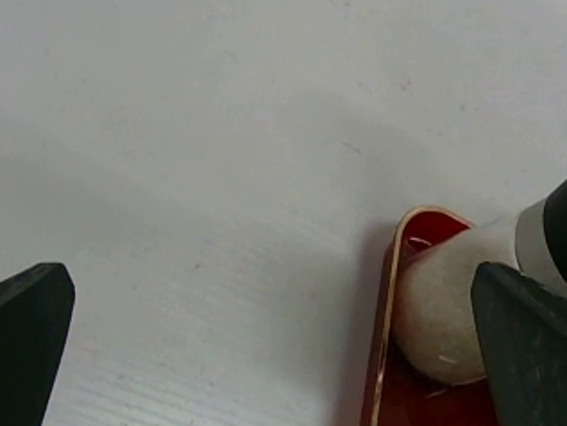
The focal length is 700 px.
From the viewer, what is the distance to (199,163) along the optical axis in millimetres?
304

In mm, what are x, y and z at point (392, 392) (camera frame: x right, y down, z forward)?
(47, 77, 300)

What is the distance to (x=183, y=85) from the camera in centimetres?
31.9

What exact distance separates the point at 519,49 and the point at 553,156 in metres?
0.086

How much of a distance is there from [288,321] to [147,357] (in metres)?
0.064

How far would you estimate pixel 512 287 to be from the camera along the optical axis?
0.124 meters

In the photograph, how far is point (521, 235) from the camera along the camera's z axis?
0.256m

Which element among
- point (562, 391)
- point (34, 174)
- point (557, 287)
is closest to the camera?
point (562, 391)

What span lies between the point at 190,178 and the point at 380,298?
99 millimetres

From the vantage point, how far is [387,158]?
0.364 meters

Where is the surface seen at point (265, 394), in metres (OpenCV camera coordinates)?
(-0.007, 0.071, 0.273)

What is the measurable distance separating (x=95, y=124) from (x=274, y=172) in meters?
0.083

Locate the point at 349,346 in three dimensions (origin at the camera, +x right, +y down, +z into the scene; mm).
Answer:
(29, 57, 302)

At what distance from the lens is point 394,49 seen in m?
0.409

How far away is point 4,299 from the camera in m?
0.119

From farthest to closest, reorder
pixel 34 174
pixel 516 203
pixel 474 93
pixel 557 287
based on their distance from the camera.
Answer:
pixel 474 93 → pixel 516 203 → pixel 34 174 → pixel 557 287

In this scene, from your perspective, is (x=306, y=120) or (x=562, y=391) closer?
(x=562, y=391)

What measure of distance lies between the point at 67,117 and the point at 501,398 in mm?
212

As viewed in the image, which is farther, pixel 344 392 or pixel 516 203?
pixel 516 203

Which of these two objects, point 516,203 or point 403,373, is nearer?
point 403,373

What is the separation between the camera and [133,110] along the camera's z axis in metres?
0.299

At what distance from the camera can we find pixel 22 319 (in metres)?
0.126
